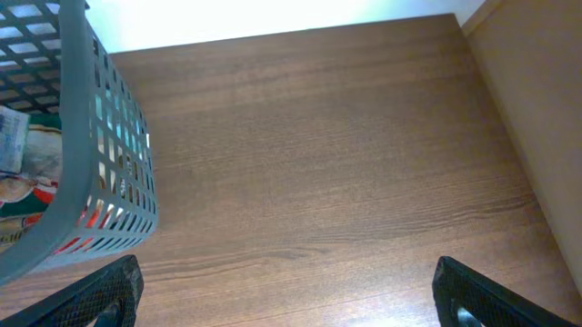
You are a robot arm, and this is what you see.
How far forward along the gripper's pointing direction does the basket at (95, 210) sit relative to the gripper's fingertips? 5 inches
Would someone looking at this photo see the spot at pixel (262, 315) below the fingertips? yes
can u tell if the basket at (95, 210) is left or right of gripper left
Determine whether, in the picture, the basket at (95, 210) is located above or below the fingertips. above
